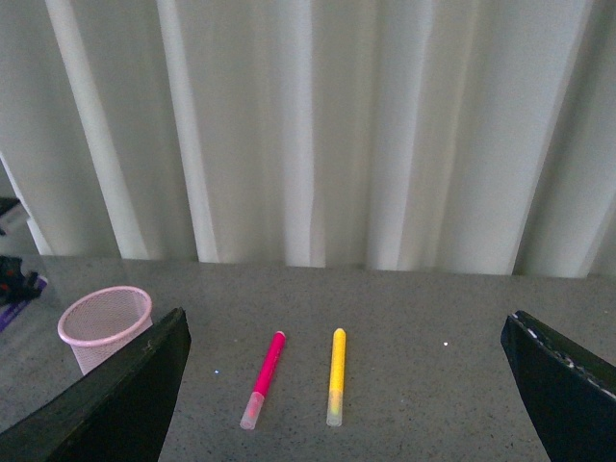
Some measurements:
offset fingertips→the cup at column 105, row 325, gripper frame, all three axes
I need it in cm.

left: 24, down: 23 and forward: 24

